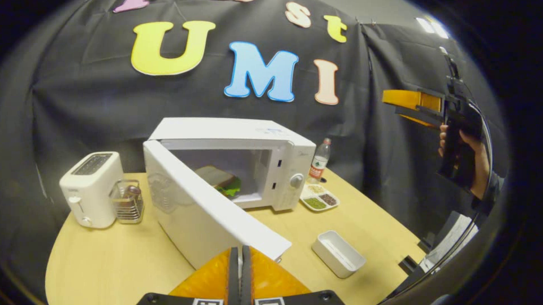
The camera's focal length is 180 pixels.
> The point at x=238, y=286 is how far from the camera?
a: 7.3 cm
b: 15.1 cm
a
> Say the depth of the point at x=171, y=120.
a: 53.6 cm
b: 101.1 cm
c: 190.7 cm
a
> What distance separates the white microwave oven at x=237, y=159 from the camera?
a: 101.6 cm
b: 67.0 cm
c: 44.2 cm
d: 29.2 cm
b
